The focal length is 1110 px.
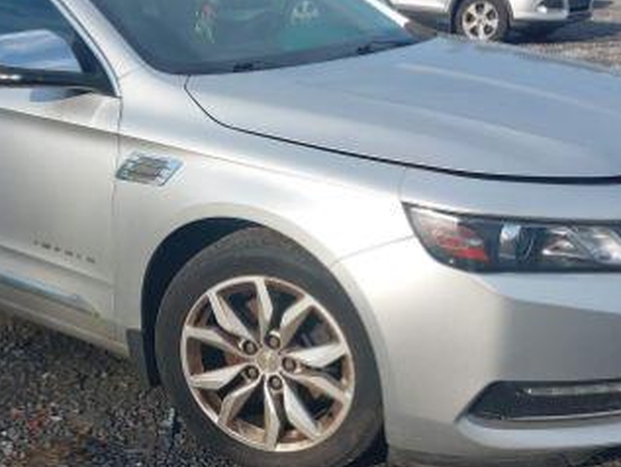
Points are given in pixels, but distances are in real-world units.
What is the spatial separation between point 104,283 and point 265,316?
0.62 meters

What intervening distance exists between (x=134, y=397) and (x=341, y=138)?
1.33m

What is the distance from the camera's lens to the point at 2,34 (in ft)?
12.4

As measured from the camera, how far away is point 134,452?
11.5 feet

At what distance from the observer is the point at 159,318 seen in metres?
3.41

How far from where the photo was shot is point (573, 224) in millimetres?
2958

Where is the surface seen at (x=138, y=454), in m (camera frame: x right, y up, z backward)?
(-0.55, -0.70, -3.48)

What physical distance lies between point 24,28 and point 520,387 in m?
2.07

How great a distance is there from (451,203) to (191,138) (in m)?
0.83

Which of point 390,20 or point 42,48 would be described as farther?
point 390,20

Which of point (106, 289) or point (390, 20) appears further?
point (390, 20)

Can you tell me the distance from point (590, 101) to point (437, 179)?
2.76ft

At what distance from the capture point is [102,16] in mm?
3640

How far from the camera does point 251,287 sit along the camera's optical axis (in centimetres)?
323

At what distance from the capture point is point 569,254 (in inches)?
117

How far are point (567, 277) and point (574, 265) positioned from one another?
0.14 feet

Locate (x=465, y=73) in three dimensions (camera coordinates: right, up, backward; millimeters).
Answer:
(512, 531, -3823)

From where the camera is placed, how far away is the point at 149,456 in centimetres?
348

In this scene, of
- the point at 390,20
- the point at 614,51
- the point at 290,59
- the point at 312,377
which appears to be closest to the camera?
the point at 312,377

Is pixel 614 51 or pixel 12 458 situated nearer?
pixel 12 458

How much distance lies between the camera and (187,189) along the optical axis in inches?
129

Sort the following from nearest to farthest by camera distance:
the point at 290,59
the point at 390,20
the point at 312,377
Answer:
1. the point at 312,377
2. the point at 290,59
3. the point at 390,20

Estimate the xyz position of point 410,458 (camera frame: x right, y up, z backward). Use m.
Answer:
(0.28, -0.63, -3.12)
